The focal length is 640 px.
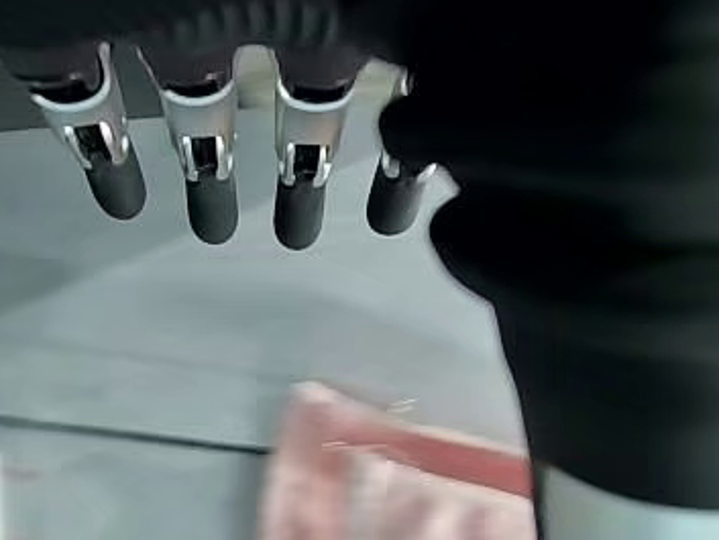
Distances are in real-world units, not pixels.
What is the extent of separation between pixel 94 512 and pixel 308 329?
0.759ft

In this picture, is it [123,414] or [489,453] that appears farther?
[123,414]

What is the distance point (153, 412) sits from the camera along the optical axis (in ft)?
1.49

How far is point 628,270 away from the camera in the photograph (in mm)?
64

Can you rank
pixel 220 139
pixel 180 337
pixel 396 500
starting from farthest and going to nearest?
pixel 180 337, pixel 396 500, pixel 220 139

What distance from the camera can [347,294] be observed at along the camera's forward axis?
1.385 feet

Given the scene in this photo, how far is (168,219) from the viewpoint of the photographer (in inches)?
17.81

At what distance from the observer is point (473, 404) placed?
404 mm

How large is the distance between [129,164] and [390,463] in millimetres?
239

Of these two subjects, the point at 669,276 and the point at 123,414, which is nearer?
the point at 669,276

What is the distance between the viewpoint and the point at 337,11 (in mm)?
72

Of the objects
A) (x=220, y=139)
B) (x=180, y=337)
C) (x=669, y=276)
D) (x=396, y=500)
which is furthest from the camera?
(x=180, y=337)

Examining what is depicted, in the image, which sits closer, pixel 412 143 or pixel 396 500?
pixel 412 143

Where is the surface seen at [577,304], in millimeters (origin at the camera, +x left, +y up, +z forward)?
(-21, -4, 66)

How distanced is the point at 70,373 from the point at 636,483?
0.47 meters

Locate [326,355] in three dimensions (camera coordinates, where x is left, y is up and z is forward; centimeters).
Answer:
(2.2, -5.8, 42.4)

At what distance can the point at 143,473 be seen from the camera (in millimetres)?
455

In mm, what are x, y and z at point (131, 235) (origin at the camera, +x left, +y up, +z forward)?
(169, 26, 459)

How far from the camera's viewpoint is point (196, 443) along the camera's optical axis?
447 mm

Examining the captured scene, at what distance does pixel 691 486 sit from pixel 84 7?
91 mm

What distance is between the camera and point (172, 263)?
1.481ft

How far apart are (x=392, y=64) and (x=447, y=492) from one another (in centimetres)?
29.5

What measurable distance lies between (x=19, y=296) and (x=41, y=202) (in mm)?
78
